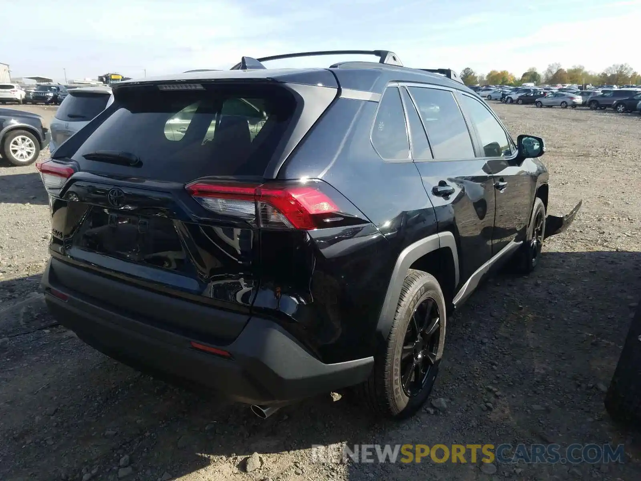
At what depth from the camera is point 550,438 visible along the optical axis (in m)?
2.55

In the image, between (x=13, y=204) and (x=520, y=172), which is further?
(x=13, y=204)

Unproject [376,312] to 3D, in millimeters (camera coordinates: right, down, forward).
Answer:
(252, 323, 2174)

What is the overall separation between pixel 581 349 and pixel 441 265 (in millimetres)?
1386

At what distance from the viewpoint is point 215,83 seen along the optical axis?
2150 millimetres

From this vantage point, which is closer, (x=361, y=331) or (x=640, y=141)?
(x=361, y=331)

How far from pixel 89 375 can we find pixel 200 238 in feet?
5.60

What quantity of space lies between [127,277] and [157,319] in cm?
25

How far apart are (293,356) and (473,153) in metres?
2.14

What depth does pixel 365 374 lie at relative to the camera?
7.26 ft

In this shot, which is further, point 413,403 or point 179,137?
point 413,403

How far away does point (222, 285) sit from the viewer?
6.29 feet

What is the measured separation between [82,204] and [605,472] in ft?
9.16

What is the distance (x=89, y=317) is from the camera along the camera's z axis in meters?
2.25

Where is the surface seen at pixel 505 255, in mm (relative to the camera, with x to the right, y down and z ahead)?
(1497, 125, 3936)

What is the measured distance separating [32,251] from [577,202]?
792 centimetres

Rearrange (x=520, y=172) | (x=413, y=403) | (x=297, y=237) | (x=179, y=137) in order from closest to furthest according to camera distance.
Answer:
1. (x=297, y=237)
2. (x=179, y=137)
3. (x=413, y=403)
4. (x=520, y=172)

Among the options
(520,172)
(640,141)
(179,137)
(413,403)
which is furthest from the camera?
(640,141)

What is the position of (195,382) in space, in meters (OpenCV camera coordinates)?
(-0.52, 0.58, 2.01)

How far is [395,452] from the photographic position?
2459 millimetres

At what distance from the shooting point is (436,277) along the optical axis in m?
2.94

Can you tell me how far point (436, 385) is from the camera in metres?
3.00

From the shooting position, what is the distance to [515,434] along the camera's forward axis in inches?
102
